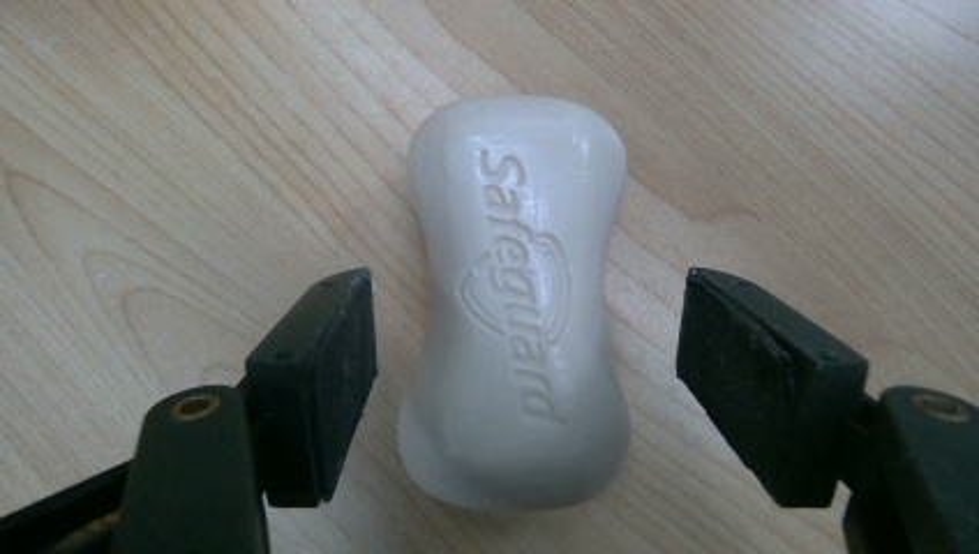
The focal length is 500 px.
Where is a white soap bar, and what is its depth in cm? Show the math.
Pixel: (520, 312)
Edges: (513, 95), (513, 508)
Size in the image = 508 - 95 = 413 px
Actual size: about 9.1 cm
Distance from the camera = focal length * actual size / size in the image = 500 * 9.1 / 413 = 11.0 cm
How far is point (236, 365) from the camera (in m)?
0.13
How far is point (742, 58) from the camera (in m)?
0.14
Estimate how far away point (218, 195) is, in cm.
13.5
